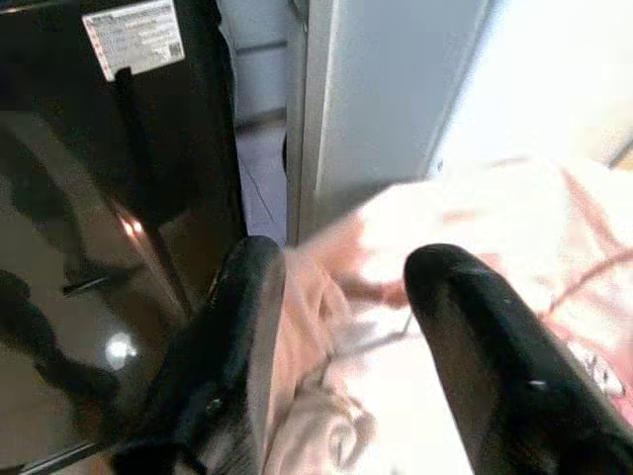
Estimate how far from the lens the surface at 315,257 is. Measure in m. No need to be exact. I'd say 0.21 m.
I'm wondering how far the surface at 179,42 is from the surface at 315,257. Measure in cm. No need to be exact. Approximately 21 cm.
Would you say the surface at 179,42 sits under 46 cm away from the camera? yes
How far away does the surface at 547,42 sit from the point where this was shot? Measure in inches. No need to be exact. 7 in from the camera.
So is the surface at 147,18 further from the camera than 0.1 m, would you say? yes
